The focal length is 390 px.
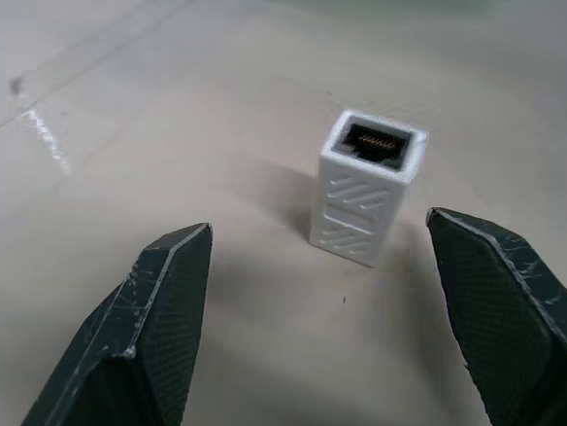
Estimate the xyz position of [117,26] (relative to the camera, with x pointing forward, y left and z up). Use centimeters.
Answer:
(19.0, 8.3, 9.4)

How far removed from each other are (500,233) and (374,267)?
0.123 ft

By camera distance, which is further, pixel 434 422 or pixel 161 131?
pixel 161 131

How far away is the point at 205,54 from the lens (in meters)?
0.171

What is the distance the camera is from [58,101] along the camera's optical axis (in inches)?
6.09

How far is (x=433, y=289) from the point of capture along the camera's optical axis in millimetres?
100

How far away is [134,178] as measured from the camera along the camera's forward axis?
0.127 meters

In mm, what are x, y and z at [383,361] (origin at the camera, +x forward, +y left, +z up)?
(88, -23, -34)

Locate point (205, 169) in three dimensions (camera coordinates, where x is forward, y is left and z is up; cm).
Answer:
(12.8, 2.6, 1.4)

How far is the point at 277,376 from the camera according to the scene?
0.284 feet

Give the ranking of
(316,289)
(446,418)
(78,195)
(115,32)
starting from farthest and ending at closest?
1. (115,32)
2. (78,195)
3. (316,289)
4. (446,418)

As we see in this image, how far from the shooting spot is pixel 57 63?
172mm

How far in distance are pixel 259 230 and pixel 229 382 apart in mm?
43

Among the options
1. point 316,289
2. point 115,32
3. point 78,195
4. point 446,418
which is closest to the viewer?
point 446,418

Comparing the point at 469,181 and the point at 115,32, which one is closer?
the point at 469,181

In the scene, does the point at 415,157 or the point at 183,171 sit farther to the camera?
the point at 183,171

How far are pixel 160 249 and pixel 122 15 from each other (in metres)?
0.172

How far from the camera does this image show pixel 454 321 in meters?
0.089

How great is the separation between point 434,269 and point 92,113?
13.7 centimetres

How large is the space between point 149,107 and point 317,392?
0.396ft

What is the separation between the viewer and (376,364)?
0.088 m

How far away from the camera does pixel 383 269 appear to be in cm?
10.4

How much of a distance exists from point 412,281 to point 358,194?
1.22 inches
